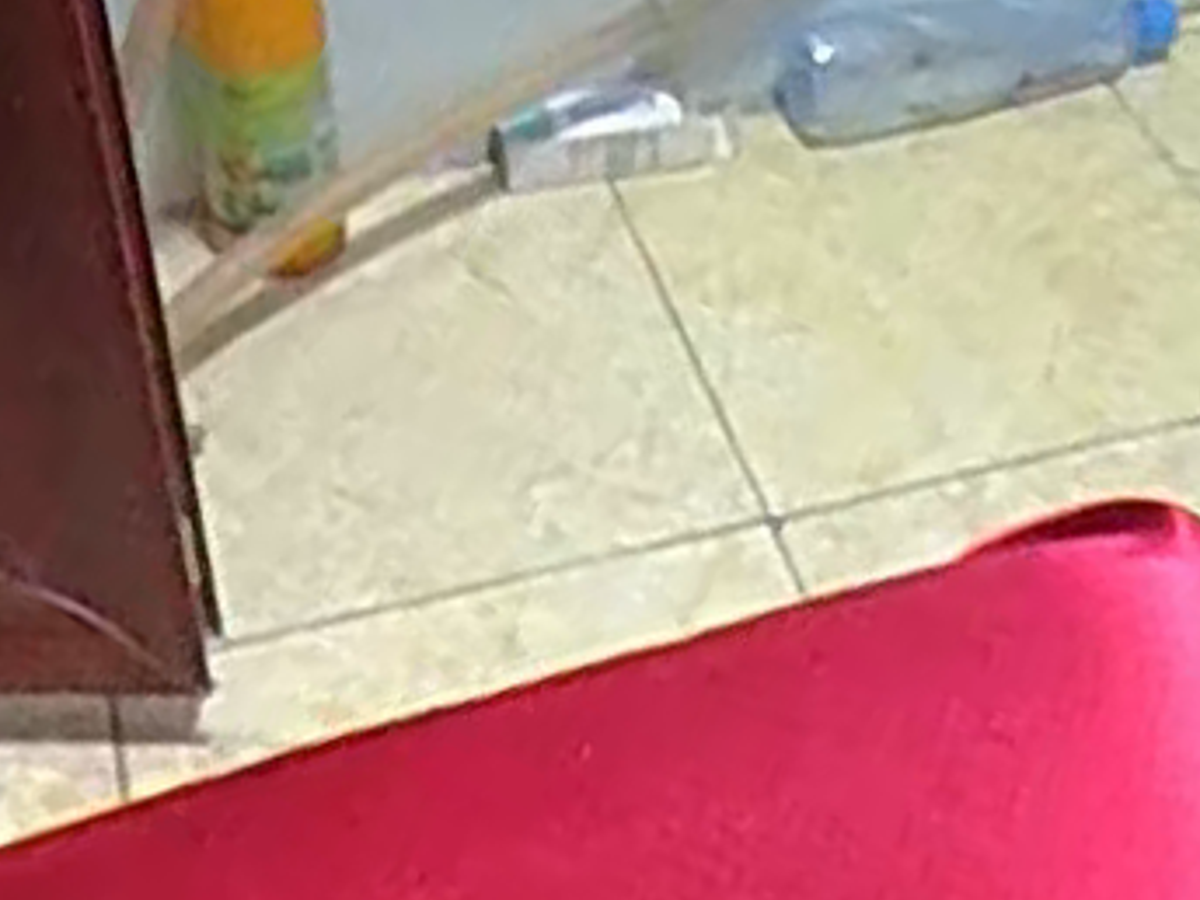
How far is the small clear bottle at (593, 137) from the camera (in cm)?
123.7
